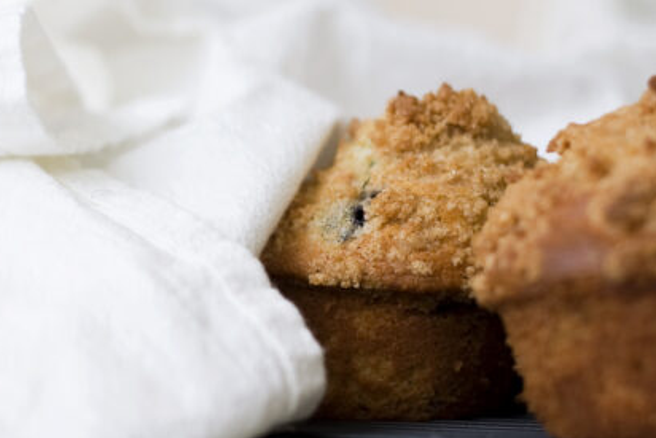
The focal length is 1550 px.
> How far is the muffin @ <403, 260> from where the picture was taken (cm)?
35.0 centimetres
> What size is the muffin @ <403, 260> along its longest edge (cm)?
7.5 centimetres
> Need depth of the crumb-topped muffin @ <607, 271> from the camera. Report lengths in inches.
12.0 inches
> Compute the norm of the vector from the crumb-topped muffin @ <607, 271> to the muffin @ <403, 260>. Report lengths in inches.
2.2 inches
